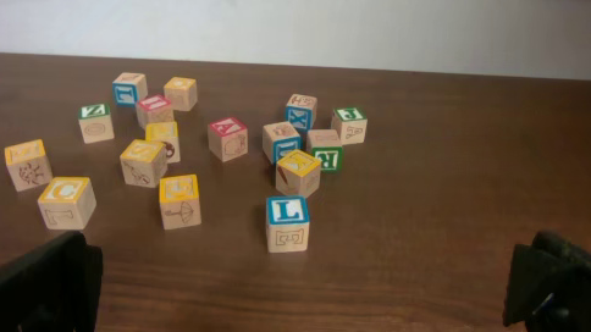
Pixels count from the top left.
Starting from the centre of the picture, which direction leads toward the yellow block at pixel (178, 189), left or right?
Options: left | right
-> left
If the yellow block at pixel (178, 189) is tapped gently on its right side as the camera sees it, so it shifts a bit, are the cube at pixel (286, 208) and the yellow block at pixel (178, 189) closer together or further apart afterwards?
Options: further apart | closer together
-> further apart
